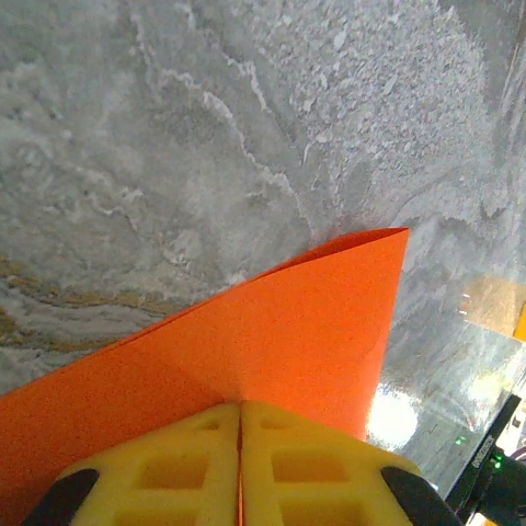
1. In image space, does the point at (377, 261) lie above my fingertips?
Yes.
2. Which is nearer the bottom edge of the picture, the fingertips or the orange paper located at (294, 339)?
The fingertips are closer to the bottom edge than the orange paper located at (294, 339).
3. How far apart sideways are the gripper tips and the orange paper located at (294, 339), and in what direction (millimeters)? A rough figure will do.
Compared with the fingertips, the orange paper located at (294, 339) sits off to the side by 13 mm right.
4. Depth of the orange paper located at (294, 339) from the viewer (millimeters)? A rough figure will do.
The distance from the camera to the orange paper located at (294, 339) is 96 mm.
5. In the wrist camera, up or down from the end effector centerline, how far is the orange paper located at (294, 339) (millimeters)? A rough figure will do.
Seen from the wrist camera, the orange paper located at (294, 339) sits off the gripper axis vertically, at 15 mm up.
